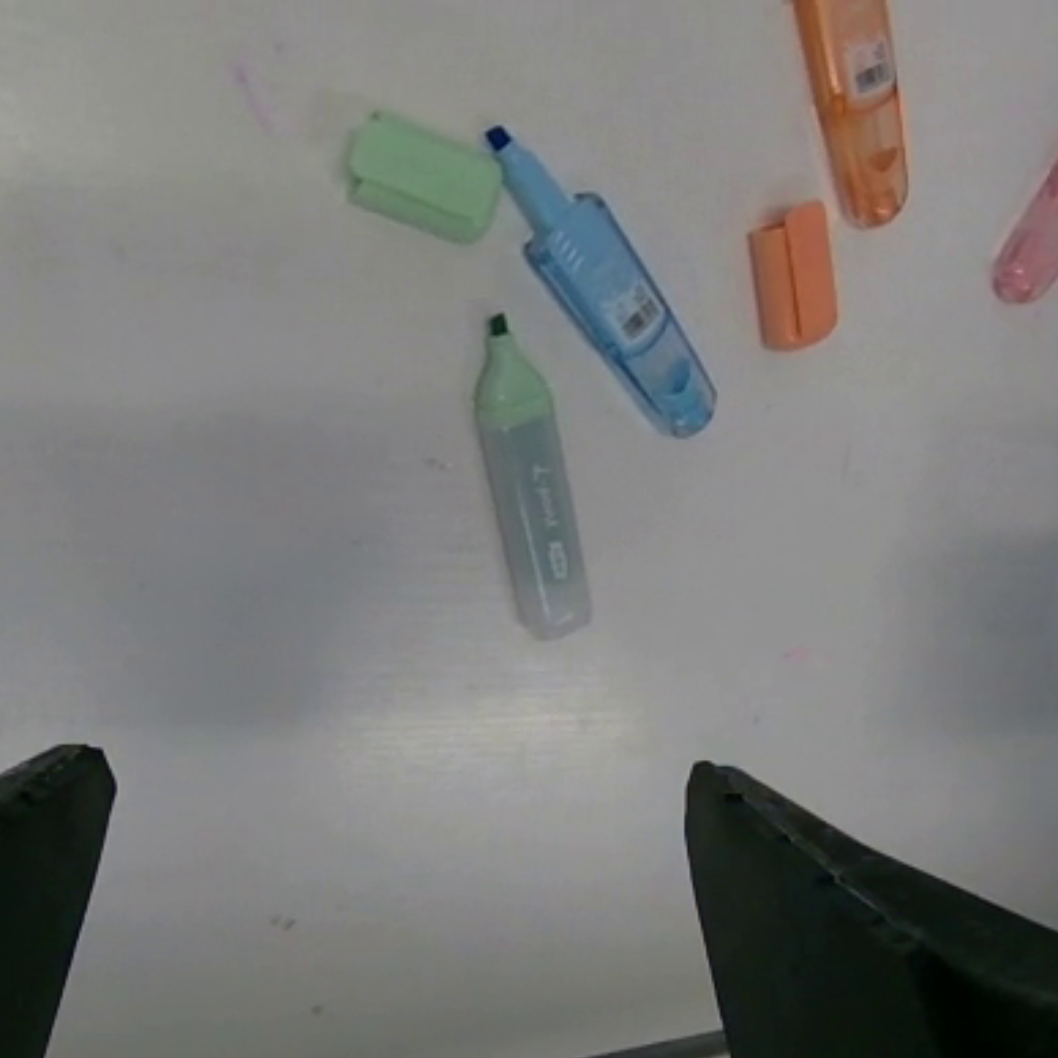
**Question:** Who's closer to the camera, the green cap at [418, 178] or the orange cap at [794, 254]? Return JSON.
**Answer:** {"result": "green cap"}

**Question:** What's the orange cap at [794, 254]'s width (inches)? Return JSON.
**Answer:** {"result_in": 0.9}

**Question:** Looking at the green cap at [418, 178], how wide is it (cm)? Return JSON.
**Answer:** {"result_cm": 2.3}

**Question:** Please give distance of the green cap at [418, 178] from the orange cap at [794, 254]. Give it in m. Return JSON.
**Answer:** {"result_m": 0.127}

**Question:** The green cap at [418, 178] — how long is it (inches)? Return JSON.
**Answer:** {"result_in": 1.7}

